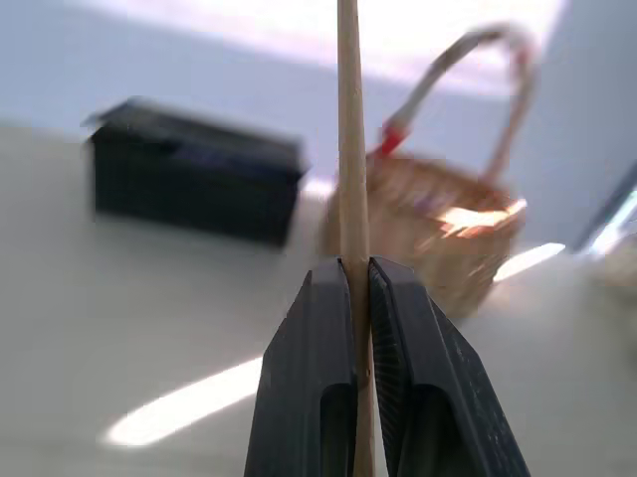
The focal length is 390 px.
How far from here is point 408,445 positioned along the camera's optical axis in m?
0.064

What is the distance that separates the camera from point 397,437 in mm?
65

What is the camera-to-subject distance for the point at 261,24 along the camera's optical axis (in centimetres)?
61.1

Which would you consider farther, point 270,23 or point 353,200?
point 270,23

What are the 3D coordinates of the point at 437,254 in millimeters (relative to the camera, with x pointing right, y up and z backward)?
(106, -13, -344)

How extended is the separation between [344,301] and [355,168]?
0.045 m

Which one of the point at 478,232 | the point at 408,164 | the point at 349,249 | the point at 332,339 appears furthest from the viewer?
the point at 408,164

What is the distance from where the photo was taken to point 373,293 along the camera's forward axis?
0.086 meters

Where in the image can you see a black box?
(194, 183)

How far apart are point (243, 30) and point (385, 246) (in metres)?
0.457

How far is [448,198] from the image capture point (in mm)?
487

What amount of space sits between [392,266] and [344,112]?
0.047 metres

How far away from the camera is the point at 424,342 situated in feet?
0.212

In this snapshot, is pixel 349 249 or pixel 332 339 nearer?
pixel 332 339

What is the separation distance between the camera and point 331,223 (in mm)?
407

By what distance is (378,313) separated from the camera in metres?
0.079

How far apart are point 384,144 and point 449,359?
300 millimetres

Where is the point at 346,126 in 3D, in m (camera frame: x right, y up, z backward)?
(0.008, 0.031, -0.108)
